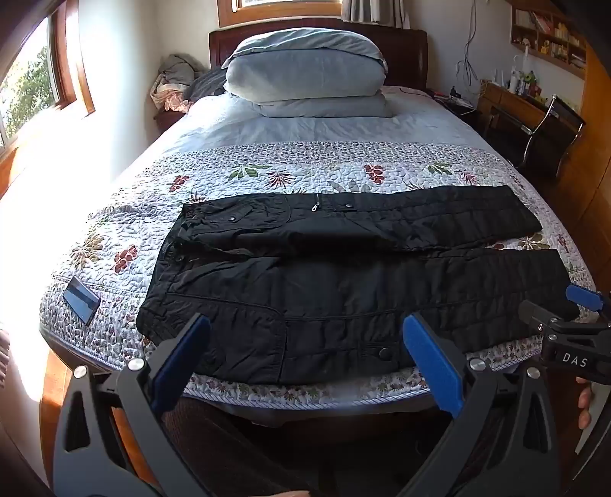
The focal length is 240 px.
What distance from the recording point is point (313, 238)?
411mm

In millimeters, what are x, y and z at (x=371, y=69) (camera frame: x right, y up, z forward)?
(294, 839, 812)

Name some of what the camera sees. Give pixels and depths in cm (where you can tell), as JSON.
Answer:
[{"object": "dark phone", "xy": [81, 298]}, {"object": "floral quilt", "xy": [305, 172], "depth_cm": 67.1}]

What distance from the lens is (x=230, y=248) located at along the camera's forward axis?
0.42 meters

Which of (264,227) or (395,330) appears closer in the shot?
(395,330)

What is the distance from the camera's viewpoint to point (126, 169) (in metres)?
0.75

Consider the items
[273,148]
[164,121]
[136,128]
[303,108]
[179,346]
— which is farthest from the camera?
[164,121]

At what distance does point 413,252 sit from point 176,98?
79.43 inches

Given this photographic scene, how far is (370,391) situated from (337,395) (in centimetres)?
4.9

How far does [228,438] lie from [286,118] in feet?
3.86

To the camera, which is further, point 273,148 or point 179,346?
point 273,148

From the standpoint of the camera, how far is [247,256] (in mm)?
411

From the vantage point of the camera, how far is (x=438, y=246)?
0.42 m

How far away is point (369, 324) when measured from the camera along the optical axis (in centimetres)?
32.8

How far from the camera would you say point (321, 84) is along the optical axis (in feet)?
2.79

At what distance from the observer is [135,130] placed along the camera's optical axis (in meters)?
1.31

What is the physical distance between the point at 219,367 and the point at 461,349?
0.37 metres

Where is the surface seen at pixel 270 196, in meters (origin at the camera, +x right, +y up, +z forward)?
(-0.089, 0.134, 0.554)
